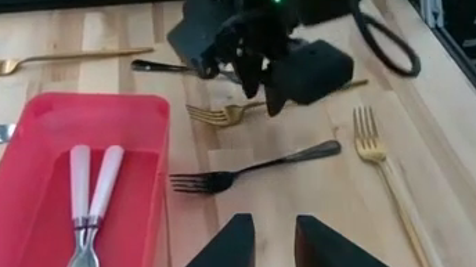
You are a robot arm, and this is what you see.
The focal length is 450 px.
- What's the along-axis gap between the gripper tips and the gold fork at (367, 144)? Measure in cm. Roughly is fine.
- Estimated 33 centimeters.
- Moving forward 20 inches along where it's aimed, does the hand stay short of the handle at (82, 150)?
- no
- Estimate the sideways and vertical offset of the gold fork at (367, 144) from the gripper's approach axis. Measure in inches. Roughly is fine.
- Go 5 inches right and 4 inches down.
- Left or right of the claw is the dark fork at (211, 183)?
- Easy: left.
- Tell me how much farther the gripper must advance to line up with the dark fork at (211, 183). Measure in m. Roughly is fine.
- Roughly 0.29 meters ahead of the tips.
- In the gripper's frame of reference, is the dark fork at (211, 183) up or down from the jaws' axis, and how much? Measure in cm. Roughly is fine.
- Shift 11 centimeters down.
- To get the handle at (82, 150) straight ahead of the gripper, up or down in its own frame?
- It's down in the gripper's frame.
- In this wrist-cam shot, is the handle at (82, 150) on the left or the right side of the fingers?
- My answer: left.
